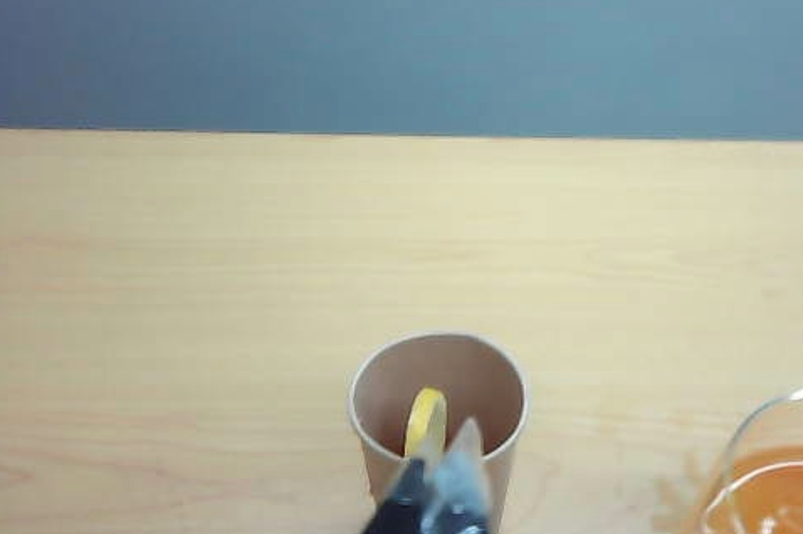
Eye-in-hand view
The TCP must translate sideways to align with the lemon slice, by 20 mm left.
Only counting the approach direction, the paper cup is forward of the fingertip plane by 194 mm.
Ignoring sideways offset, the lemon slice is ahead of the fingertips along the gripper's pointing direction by 128 mm.
